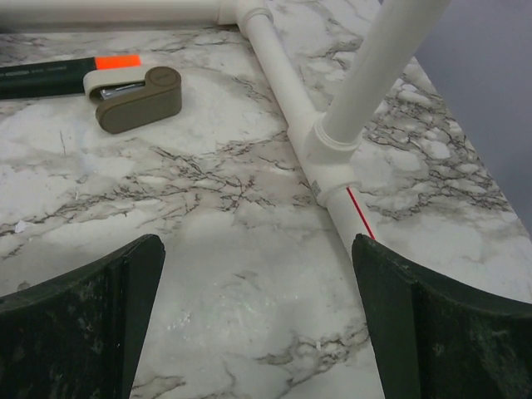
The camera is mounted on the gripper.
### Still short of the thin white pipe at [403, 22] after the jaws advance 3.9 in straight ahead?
no

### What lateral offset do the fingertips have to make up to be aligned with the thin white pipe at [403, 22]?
2.6 in to the right

